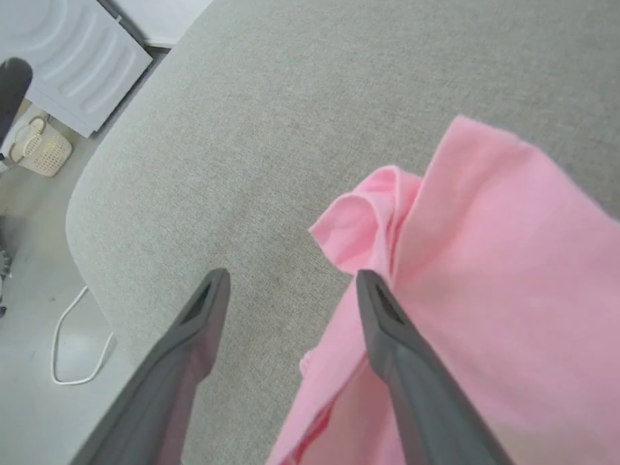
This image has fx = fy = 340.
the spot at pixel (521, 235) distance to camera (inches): 5.1
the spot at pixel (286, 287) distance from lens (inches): 7.9
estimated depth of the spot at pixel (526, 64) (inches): 6.6
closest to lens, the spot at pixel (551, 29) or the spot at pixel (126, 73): spot at pixel (551, 29)
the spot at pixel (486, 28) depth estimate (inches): 7.6
